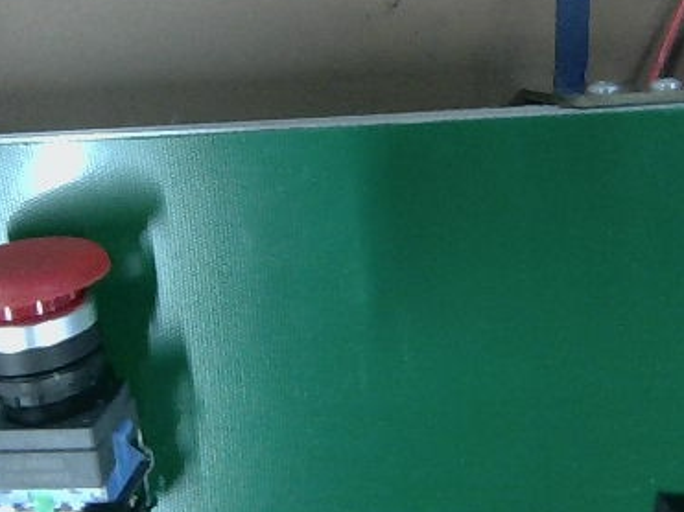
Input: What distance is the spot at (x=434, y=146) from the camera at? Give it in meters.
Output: About 0.20 meters.
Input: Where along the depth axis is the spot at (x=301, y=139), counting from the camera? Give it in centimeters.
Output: Its depth is about 21 centimeters.
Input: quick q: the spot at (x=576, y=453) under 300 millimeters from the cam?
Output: Yes.
